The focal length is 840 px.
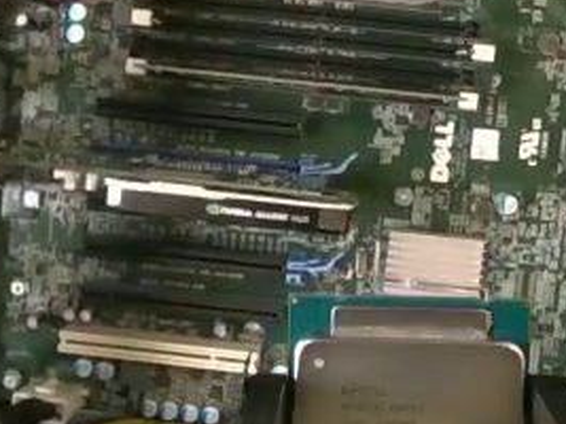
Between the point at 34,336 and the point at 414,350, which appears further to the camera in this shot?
the point at 34,336

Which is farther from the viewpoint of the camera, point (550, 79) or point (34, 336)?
point (34, 336)

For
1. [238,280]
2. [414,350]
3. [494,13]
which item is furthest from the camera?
[238,280]

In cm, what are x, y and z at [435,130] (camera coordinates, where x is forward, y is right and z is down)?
(35.9, 6.6, -3.6)

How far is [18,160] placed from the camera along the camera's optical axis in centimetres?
30.9

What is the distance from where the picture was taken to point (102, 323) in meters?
0.38

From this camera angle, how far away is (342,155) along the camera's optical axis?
0.36 m

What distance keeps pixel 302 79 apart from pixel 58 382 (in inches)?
6.73

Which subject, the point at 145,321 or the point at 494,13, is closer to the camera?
the point at 494,13

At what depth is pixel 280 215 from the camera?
0.30 metres

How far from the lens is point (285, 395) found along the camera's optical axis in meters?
0.16

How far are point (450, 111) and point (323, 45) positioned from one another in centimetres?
6.2

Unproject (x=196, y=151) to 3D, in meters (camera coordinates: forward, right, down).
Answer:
(0.368, -0.037, -0.027)

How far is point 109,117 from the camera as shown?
364 mm

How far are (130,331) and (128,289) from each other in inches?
0.72

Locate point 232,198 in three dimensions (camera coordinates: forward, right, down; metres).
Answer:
(0.297, -0.017, -0.005)

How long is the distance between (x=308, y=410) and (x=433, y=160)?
0.713ft

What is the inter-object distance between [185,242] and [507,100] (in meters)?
0.15

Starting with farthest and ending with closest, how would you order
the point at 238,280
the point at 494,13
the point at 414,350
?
the point at 238,280, the point at 494,13, the point at 414,350

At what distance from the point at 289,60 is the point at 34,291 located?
0.500 ft

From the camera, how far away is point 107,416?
381 mm

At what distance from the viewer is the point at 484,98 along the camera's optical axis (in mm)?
354

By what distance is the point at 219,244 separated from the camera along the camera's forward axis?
0.37 metres
